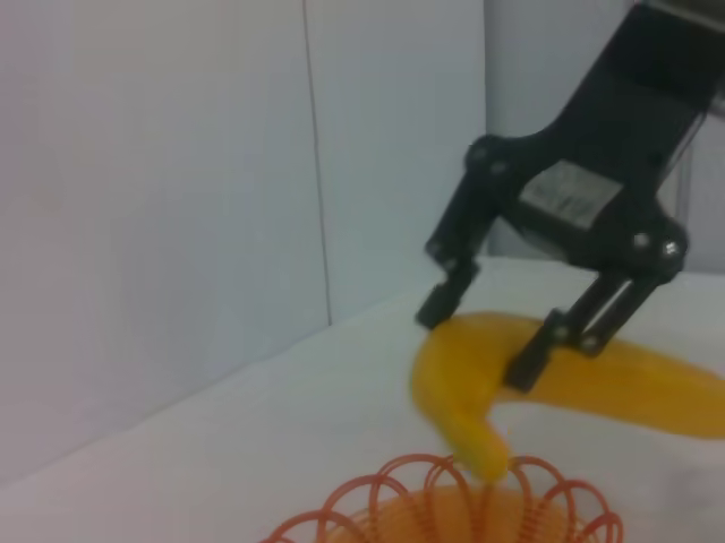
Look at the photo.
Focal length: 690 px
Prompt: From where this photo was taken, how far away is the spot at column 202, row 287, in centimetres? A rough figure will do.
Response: About 55 cm from the camera.

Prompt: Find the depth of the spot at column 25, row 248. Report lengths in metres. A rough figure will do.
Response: Roughly 0.43 m from the viewpoint.

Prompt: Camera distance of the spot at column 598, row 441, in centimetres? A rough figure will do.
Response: The spot at column 598, row 441 sits about 44 cm away.

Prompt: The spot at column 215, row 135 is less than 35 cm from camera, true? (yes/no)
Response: No.

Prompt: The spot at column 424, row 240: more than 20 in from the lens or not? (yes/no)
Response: Yes.

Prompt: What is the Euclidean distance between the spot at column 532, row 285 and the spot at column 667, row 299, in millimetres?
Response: The distance is about 140 mm.

